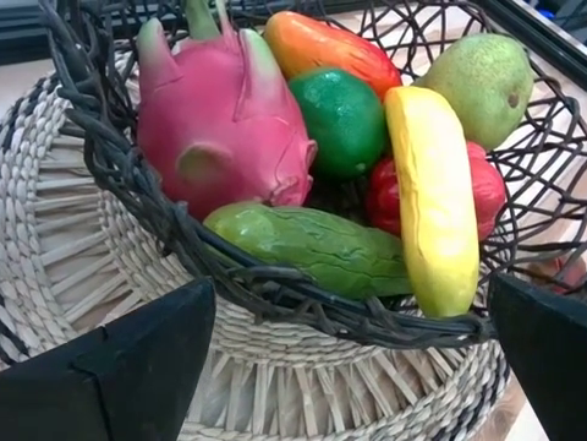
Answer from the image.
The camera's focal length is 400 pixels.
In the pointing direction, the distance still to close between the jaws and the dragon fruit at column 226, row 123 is 0.09 meters.
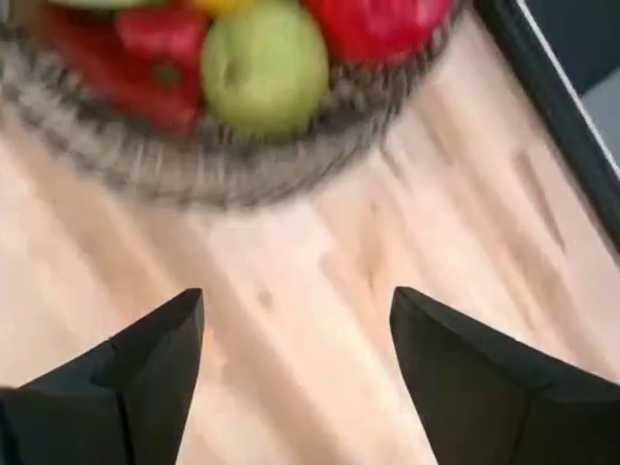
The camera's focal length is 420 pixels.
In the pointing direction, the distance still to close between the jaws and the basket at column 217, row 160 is 0.24 meters.
